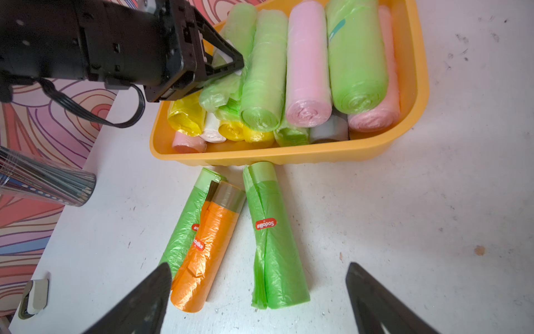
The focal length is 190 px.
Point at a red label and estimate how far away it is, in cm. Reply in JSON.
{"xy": [267, 223], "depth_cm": 20.7}
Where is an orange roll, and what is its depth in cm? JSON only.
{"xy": [197, 272], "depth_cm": 22.8}
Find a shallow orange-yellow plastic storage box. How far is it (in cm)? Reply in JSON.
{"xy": [368, 145], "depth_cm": 15.9}
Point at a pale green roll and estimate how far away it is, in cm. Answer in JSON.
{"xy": [264, 88], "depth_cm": 20.7}
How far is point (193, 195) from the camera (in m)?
0.274
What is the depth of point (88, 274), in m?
0.369
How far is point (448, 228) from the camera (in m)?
0.174
